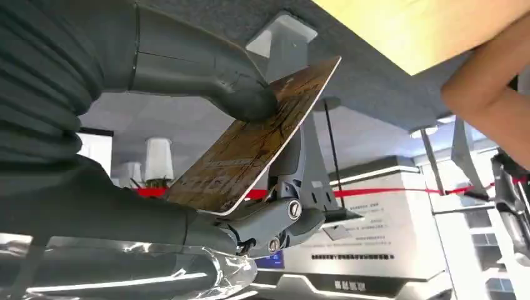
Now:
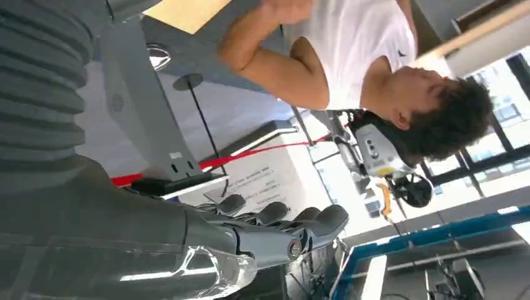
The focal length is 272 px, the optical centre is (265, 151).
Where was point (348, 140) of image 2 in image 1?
[519, 211]
